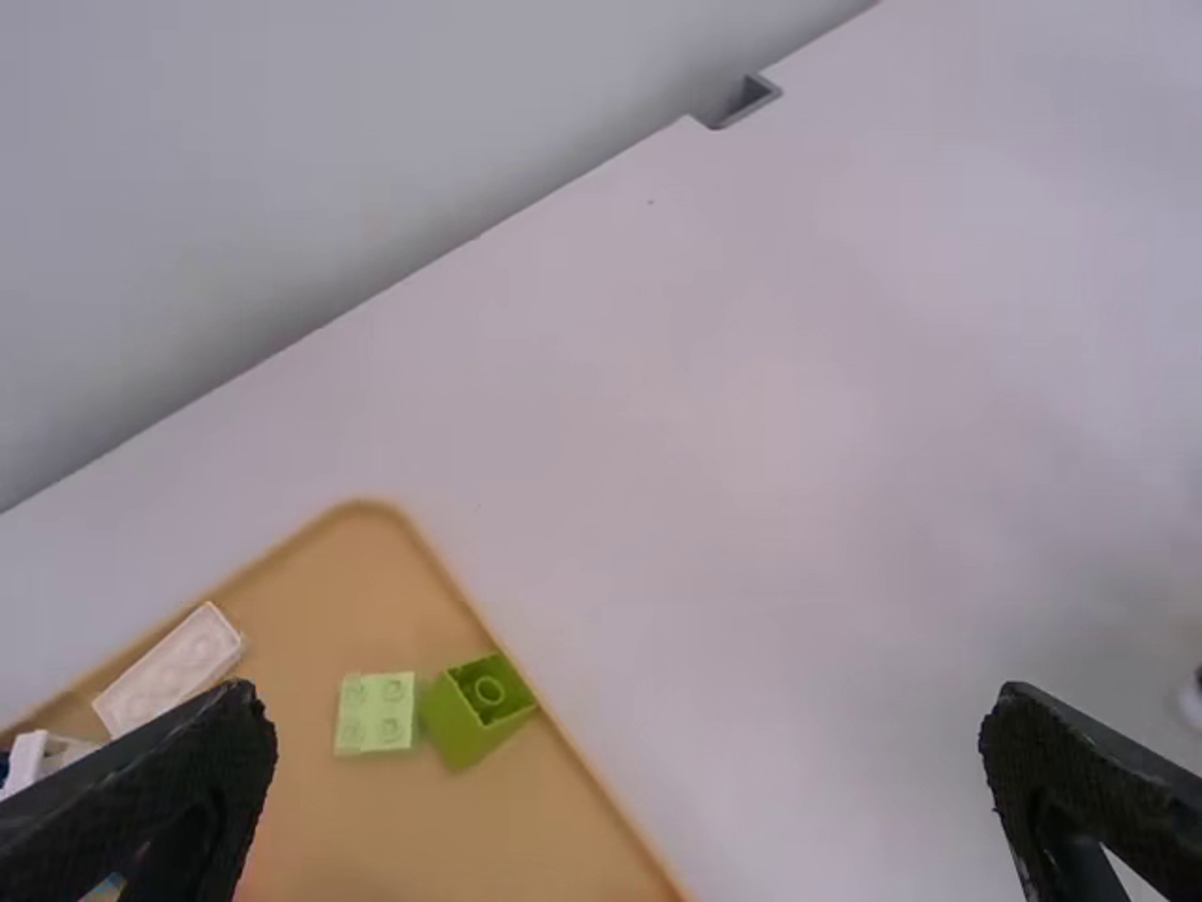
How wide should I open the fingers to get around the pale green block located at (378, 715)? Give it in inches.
~1.4 in.

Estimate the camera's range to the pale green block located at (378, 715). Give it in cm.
~31.3 cm.

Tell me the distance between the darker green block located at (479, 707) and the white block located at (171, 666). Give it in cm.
~15.2 cm.

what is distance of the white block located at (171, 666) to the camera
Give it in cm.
~33.7 cm.

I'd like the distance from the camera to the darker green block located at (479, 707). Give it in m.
~0.306 m.

